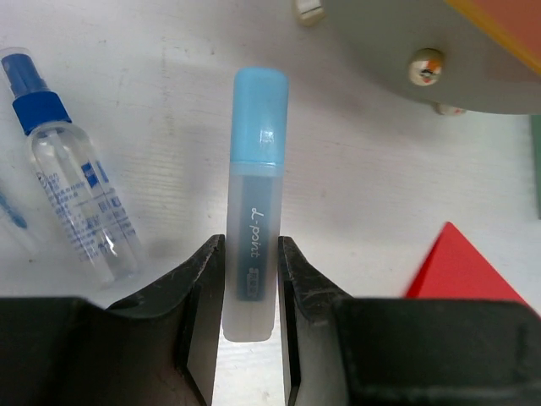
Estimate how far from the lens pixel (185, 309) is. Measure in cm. 7.9 centimetres
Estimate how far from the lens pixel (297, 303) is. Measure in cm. 7.5 centimetres
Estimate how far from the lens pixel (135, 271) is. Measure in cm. 19.0 centimetres
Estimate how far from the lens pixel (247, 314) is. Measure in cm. 14.6 centimetres
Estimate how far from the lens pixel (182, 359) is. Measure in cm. 7.5 centimetres
